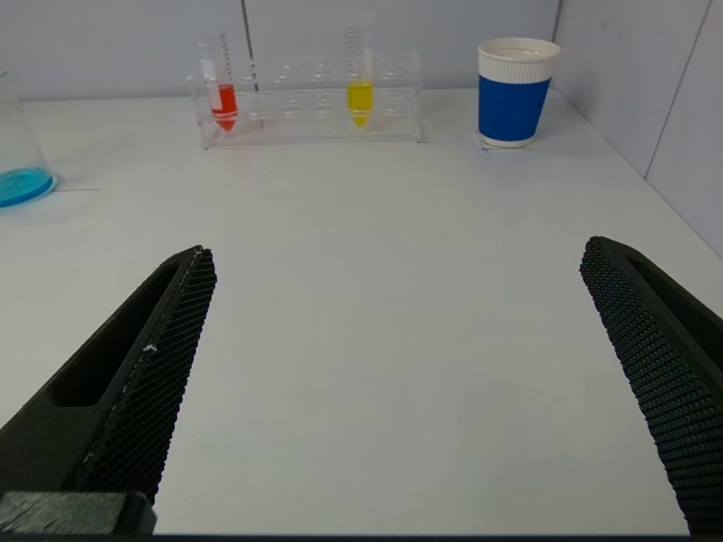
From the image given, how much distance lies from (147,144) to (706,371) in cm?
57.2

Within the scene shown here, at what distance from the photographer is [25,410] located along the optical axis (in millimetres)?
74

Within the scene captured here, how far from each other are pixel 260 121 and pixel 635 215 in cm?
40.8

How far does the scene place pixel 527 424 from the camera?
245mm

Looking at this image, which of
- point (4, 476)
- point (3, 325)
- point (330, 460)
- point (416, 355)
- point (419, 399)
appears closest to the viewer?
point (4, 476)

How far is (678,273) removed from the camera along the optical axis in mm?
339

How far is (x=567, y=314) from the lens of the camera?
12.14 inches

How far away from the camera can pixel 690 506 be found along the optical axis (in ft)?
0.26

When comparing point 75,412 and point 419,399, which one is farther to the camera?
point 419,399

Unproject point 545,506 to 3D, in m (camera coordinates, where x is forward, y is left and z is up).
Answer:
(0.212, -0.080, -0.103)

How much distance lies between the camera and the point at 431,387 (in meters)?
0.27

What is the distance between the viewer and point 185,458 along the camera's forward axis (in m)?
0.24

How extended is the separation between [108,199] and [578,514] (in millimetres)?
435

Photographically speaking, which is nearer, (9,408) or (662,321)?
(662,321)

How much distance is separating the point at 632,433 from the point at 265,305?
0.22 metres

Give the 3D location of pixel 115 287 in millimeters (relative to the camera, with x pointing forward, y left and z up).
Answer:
(345, 174, -11)

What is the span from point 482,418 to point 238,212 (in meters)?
0.27

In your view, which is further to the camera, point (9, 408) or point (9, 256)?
point (9, 256)

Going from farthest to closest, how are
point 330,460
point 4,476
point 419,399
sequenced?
1. point 419,399
2. point 330,460
3. point 4,476

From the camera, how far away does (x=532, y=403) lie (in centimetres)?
25.5

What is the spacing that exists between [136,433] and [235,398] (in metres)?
0.19

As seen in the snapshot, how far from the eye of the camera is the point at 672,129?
40.4 centimetres

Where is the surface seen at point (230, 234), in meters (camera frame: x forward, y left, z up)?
(0.394, 0.105, 0.029)
